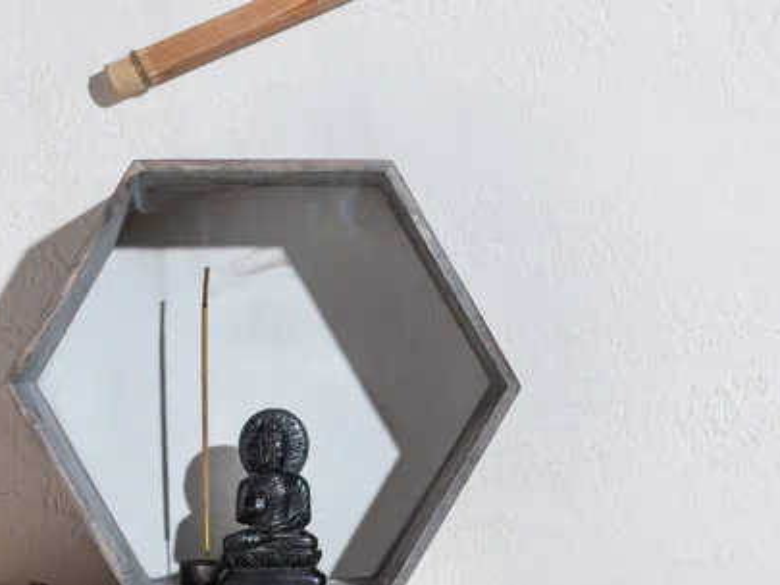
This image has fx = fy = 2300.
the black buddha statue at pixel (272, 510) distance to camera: 153.8 centimetres.
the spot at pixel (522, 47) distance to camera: 166.5 centimetres.
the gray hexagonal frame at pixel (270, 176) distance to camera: 153.3 centimetres.
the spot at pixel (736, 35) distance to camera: 166.3 centimetres.
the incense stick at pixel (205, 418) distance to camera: 159.3 centimetres.
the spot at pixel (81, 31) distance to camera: 166.1 centimetres.
